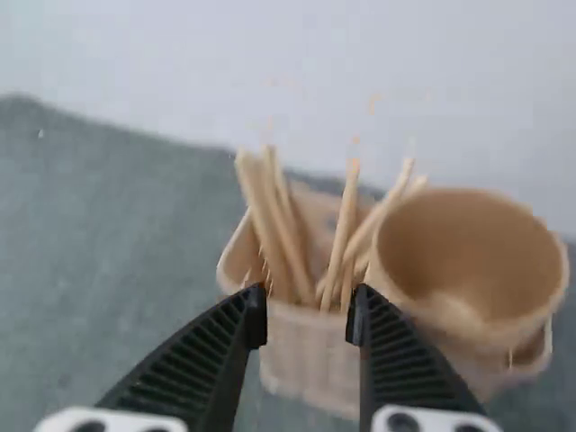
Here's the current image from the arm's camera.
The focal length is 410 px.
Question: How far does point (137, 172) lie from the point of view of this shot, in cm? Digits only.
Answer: 47.1

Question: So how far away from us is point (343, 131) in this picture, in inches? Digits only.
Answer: 16.4

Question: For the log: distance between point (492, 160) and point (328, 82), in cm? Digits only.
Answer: 16.7

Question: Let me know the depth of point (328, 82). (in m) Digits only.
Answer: 0.381

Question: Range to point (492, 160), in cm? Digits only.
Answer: 37.8

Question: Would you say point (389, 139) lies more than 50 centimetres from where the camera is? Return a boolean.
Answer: false

